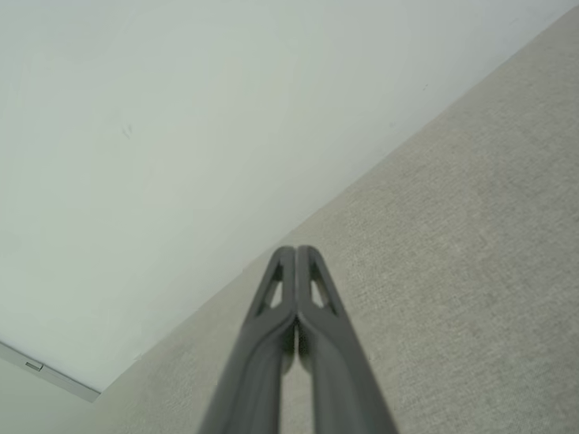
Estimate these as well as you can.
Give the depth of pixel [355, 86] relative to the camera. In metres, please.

0.583 m

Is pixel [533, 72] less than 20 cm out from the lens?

no

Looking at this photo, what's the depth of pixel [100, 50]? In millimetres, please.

580 mm

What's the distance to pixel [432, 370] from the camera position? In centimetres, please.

20.7 cm

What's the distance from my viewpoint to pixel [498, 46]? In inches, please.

21.5 in

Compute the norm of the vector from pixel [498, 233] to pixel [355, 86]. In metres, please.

0.403 m

